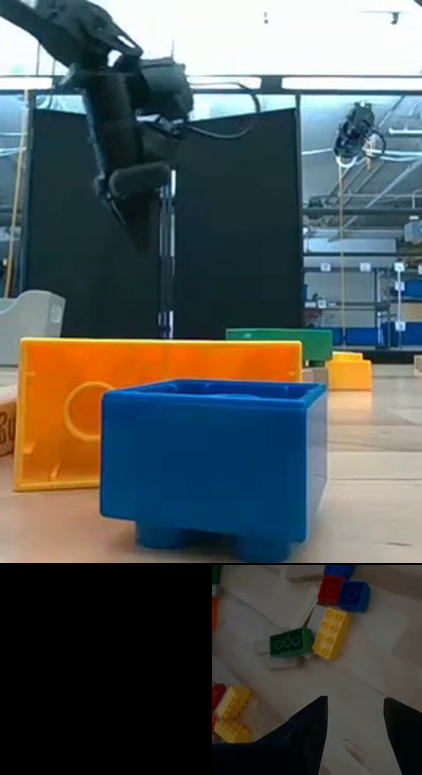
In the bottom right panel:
Relative to the jaws and in their own frame, the yellow brick at pixel 331,632 is 21 millimetres to the left, 16 millimetres up and 154 millimetres forward.
In the pointing direction, the distance still to close between the jaws and the green brick at pixel 291,642 is 162 millimetres.
The TCP must translate sideways to align with the green brick at pixel 291,642, by 78 millimetres to the left.
